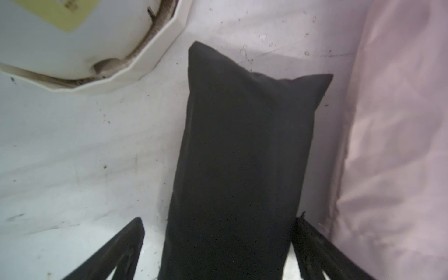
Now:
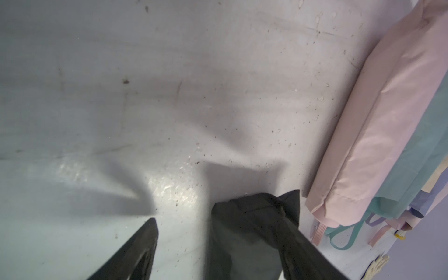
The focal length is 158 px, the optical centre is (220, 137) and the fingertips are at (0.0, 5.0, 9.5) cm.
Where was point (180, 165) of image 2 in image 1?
[151, 223]
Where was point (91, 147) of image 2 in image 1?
[93, 215]
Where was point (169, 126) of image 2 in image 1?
[135, 190]
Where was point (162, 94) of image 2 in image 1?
[126, 168]
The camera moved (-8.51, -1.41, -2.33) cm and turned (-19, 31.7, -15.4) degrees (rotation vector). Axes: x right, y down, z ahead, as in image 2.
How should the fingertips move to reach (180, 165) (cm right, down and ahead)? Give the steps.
Match in image 1: (151, 223)
Lens distortion: small
Corrected for the turn = (151, 223) rotated by (19, -31.7, 15.4) degrees = (-12, 149)
Shift in x = -12 - 180 = -192 px
Pixels from centre = -12 - 220 = -232 px
Depth = (focal length * move right - pixels from centre * move ahead) / shift = (158 * (-8.51) - (-232) * (-2.33)) / (-192) = (-1344.58 - 540.56) / (-192) = -1885.14 / (-192) = 9.8 cm
Right of the camera = (x - centre x) * depth / focal length = (180 - 220) * 9.8 / 158 = -2.5 cm
Down from the camera = (y - centre y) * depth / focal length = (165 - 137) * 9.8 / 158 = 1.7 cm
From the fingertips = (right, down, depth) - fingertips = (-2.5, 1.7, 9.8) - (0.0, 5.0, 9.5) = (-2.5, -3.3, 0.3) cm
Between the fingers? no
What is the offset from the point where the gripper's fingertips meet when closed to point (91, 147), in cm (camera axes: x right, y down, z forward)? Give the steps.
Match in image 1: (93, 215)
Lens distortion: small
Corrected for the turn = (93, 215) rotated by (19, -31.7, 15.4) degrees = (-212, 119)
Shift in x = -212 - 91 = -303 px
Pixels from centre = -212 - 220 = -432 px
Depth = (focal length * move right - pixels from centre * move ahead) / shift = (158 * (-8.51) - (-432) * (-2.33)) / (-303) = (-1344.58 - 1006.56) / (-303) = -2351.14 / (-303) = 7.8 cm
Right of the camera = (x - centre x) * depth / focal length = (91 - 220) * 7.8 / 158 = -6.4 cm
Down from the camera = (y - centre y) * depth / focal length = (147 - 137) * 7.8 / 158 = 0.5 cm
From the fingertips = (right, down, depth) - fingertips = (-6.4, 0.5, 7.8) - (0.0, 5.0, 9.5) = (-6.4, -4.5, -1.7) cm
Between the fingers? no
